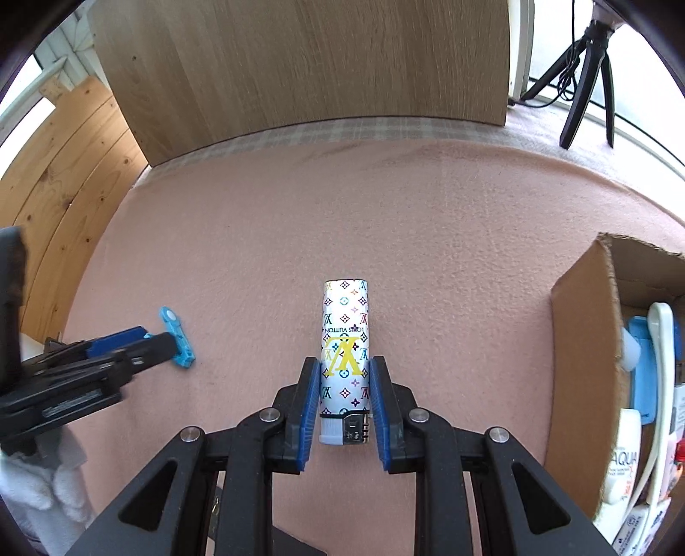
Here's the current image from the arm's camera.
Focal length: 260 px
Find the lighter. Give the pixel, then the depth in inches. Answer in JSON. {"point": [345, 355], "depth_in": 4.6}
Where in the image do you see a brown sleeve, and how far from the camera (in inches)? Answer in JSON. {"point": null, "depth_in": null}
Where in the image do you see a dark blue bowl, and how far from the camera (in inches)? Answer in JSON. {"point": null, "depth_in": null}
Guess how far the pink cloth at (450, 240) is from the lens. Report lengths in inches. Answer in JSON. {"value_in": 6.5}
